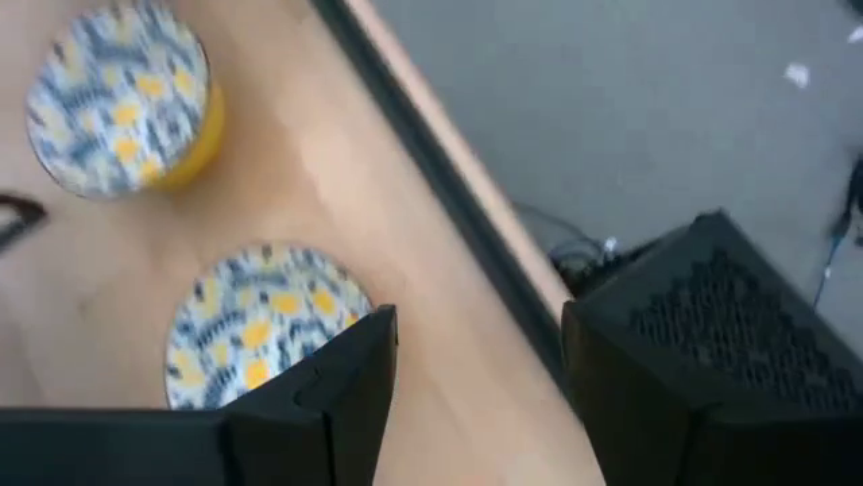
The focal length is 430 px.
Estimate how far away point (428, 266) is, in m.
0.262
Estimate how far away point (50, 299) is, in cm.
30.3
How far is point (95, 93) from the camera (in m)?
0.273
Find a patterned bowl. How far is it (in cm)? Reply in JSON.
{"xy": [277, 299], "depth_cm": 26.8}
